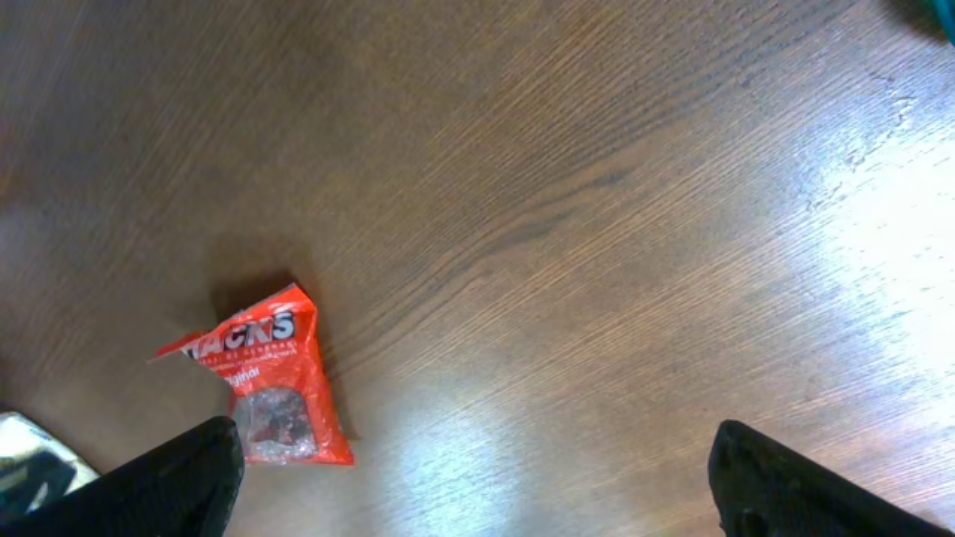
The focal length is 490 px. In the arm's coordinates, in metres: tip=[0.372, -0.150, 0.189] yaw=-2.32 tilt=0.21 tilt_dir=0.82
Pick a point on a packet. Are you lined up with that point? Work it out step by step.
Packet: pixel (260, 348)
Where the gripper would land: (550, 185)
Gap right in the picture ≈ -0.191 m
Gap up in the picture ≈ -0.122 m
Picture right, in the arm's axes = (cos(yaw), sin(yaw)) = (cos(-2.32), sin(-2.32)) = (-0.681, -0.732)
Picture up, in the arm's axes = (-sin(yaw), cos(yaw)) = (0.732, -0.681)
Move = gap right · picture right + gap up · picture up = -0.191 · (-0.681, -0.732) + (-0.122) · (0.732, -0.681) = (0.041, 0.223) m
Goal = tip + move = (0.372, -0.150) + (0.041, 0.223) = (0.413, 0.073) m
Distance to move = √(0.041² + 0.223²) = 0.227 m
Lined up (within 0.02 m)? 0.227 ≥ 0.02, so no
